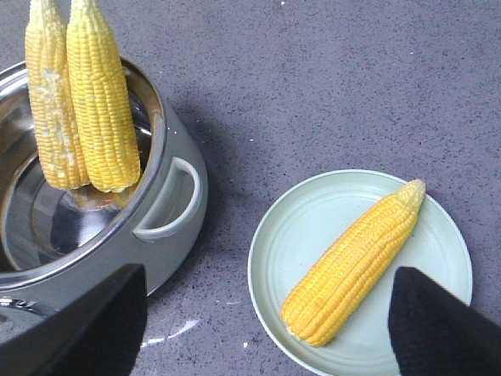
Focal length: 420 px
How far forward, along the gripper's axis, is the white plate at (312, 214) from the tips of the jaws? ~11.3 inches
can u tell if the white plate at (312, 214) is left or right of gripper Right
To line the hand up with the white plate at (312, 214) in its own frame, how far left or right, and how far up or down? 1.7 inches to the right; 4.1 inches down
